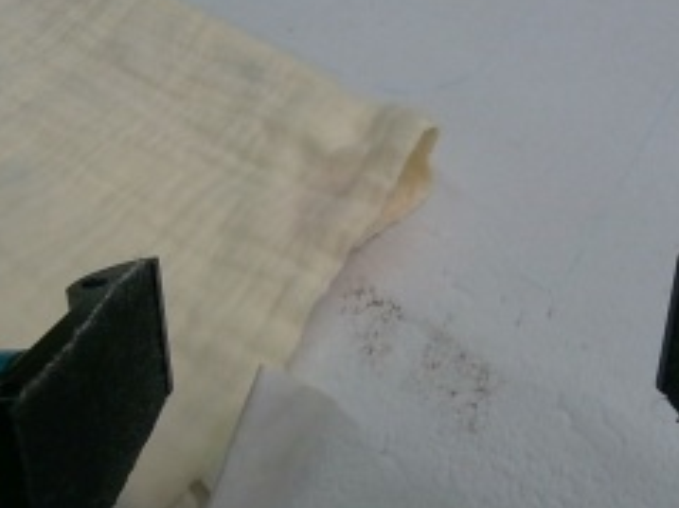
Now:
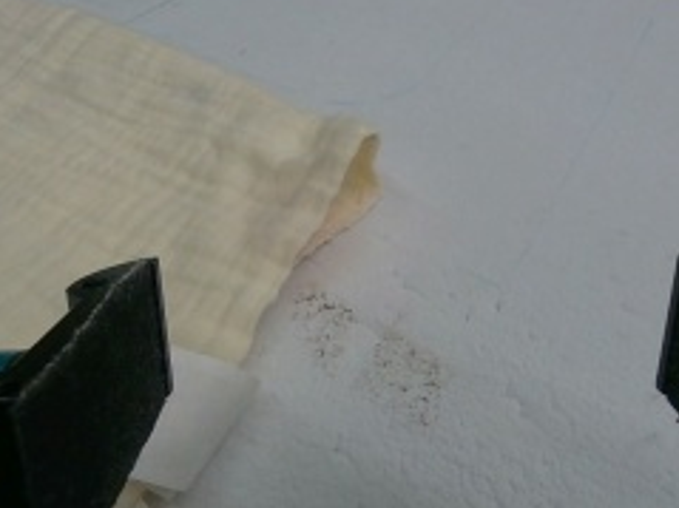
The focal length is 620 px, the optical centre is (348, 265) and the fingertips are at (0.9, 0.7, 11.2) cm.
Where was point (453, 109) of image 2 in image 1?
[507, 104]
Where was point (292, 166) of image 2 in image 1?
[347, 155]
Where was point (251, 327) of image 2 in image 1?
[301, 320]
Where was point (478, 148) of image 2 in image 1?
[533, 147]
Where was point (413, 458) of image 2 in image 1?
[461, 465]
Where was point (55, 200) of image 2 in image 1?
[101, 173]
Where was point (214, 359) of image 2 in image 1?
[262, 351]
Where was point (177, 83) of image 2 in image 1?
[228, 59]
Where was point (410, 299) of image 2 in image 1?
[460, 300]
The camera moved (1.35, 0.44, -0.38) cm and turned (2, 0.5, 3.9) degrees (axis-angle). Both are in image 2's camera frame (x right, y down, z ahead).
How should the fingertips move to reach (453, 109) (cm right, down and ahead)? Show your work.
Same point in image 1: (507, 104)
Lens distortion: small
With the camera's turn undone = (507, 104) rotated by (-2, -0.5, -3.9) degrees = (489, 117)
Shift in x = 489 - 453 = 36 px
Pixels from centre = 489 - 348 = 141 px
Depth = (focal length × move right - pixels from centre × move ahead) / shift = (620 × 1.35 - 141 × (-0.38)) / 36 = (837 - (-53.58)) / 36 = 890.58 / 36 = 24.7 cm
Right of the camera = (x - centre x) × depth / focal length = (453 - 348) × 24.7 / 620 = 4.2 cm
Down from the camera = (y - centre y) × depth / focal length = (109 - 265) × 24.7 / 620 = -6.2 cm
From the fingertips = (right, down, depth) - fingertips = (4.2, -6.2, 24.7) - (0.9, 0.7, 11.2) = (3.3, -6.9, 13.5) cm
Would closing now pinch that exact spot? no
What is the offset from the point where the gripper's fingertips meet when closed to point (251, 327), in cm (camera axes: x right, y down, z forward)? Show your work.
Same point in image 1: (301, 320)
Lens distortion: small
With the camera's turn undone = (301, 320) rotated by (-2, -0.5, -3.9) degrees = (300, 345)
Shift in x = 300 - 251 = 49 px
Pixels from centre = 300 - 348 = -48 px
Depth = (focal length × move right - pixels from centre × move ahead) / shift = (620 × 1.35 - (-48) × (-0.38)) / 49 = (837 - 18.24) / 49 = 818.76 / 49 = 16.7 cm
Right of the camera = (x - centre x) × depth / focal length = (251 - 348) × 16.7 / 620 = -2.6 cm
Down from the camera = (y - centre y) × depth / focal length = (327 - 265) × 16.7 / 620 = 1.7 cm
From the fingertips = (right, down, depth) - fingertips = (-2.6, 1.7, 16.7) - (0.9, 0.7, 11.2) = (-3.5, 1.0, 5.5) cm
Would closing now pinch that exact spot? no
